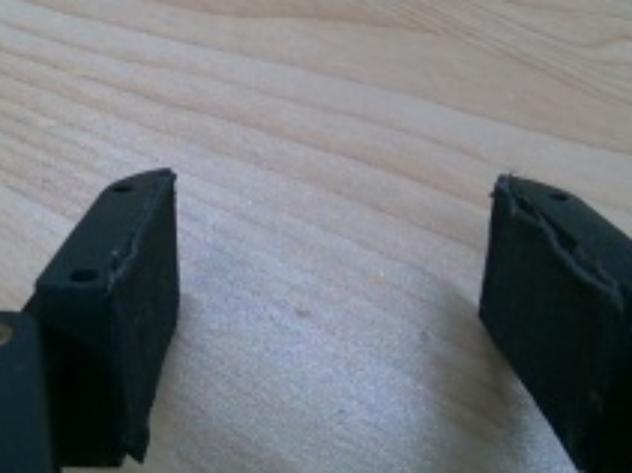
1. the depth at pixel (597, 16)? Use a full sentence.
Pixel (597, 16) is at a depth of 15.9 cm.
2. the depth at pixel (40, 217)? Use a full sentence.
Pixel (40, 217) is at a depth of 11.4 cm.
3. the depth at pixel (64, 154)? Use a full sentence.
Pixel (64, 154) is at a depth of 12.2 cm.
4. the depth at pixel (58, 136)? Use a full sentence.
Pixel (58, 136) is at a depth of 12.4 cm.
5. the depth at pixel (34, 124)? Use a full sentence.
Pixel (34, 124) is at a depth of 12.5 cm.
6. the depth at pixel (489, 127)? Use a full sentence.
Pixel (489, 127) is at a depth of 13.5 cm.
